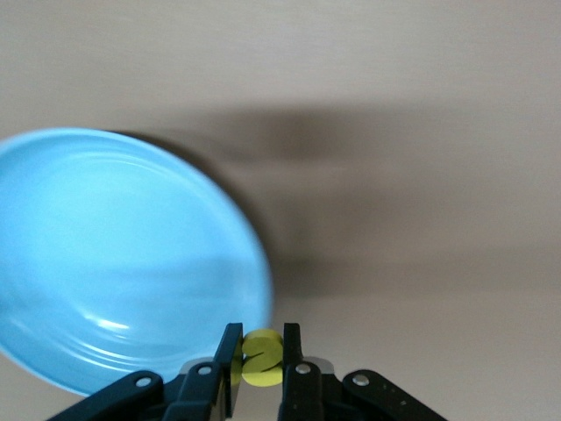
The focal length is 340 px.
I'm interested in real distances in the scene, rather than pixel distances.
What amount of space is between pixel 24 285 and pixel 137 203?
0.10m

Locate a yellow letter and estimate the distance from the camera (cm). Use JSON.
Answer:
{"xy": [259, 358], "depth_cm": 14.2}

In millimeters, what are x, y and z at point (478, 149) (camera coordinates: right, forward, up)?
(111, 193, 37)

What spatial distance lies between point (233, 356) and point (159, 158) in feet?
0.36

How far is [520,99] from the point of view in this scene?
18.2 cm

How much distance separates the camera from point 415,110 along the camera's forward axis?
18.6 cm

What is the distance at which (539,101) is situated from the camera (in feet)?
0.60

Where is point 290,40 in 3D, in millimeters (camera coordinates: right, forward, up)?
(4, 175, 90)

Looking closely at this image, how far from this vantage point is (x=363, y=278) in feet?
0.74

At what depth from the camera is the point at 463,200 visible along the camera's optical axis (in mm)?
204

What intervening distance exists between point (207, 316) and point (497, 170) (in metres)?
0.20

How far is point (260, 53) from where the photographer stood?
0.18m

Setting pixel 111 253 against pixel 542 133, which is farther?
pixel 111 253

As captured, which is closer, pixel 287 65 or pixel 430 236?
pixel 287 65

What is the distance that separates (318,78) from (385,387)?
0.15 m

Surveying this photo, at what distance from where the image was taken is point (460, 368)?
0.831 ft

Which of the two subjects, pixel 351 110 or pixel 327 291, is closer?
pixel 351 110

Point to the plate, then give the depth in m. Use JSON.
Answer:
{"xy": [123, 263], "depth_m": 0.221}

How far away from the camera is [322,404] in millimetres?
93
